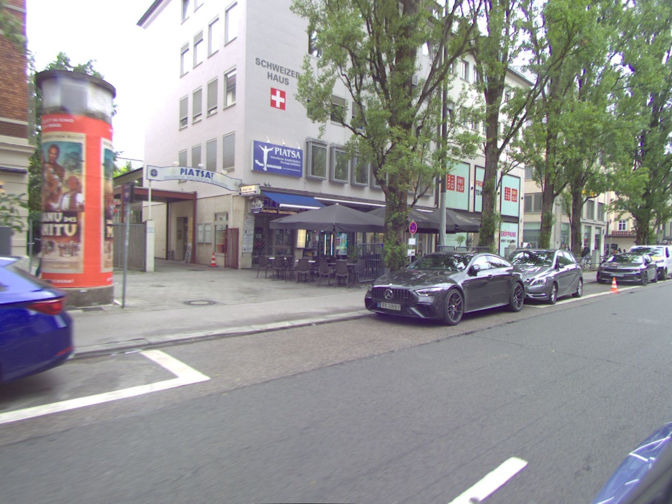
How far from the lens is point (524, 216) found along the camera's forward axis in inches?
1923

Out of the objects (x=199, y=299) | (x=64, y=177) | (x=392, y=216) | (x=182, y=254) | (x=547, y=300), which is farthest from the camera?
(x=182, y=254)

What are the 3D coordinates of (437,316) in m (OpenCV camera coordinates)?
(1.90, 1.16, 7.99)

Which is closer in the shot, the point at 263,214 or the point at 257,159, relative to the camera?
the point at 257,159

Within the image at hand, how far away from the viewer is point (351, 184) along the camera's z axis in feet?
79.0

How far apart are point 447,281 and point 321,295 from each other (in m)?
4.28

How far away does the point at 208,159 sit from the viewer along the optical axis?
21815mm

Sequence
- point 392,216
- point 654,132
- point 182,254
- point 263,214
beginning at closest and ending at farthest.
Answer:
point 392,216, point 263,214, point 182,254, point 654,132

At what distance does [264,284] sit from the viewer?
13.9 m

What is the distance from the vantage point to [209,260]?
848 inches

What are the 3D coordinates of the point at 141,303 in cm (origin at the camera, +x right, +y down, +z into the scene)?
(-438, 112, 911)

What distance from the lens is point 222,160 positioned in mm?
20608

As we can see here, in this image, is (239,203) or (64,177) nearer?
(64,177)

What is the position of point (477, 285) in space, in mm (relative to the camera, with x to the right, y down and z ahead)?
(2984, 689, 9071)

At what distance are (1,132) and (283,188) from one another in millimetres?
10446

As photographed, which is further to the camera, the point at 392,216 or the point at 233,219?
the point at 233,219

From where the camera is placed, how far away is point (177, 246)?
24.9 meters

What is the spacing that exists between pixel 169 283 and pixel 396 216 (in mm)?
8228

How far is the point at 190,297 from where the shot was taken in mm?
10414

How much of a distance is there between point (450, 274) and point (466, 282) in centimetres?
34

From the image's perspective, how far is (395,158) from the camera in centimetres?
1219

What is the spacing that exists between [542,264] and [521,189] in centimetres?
2993

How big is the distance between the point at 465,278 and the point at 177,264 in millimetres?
16409
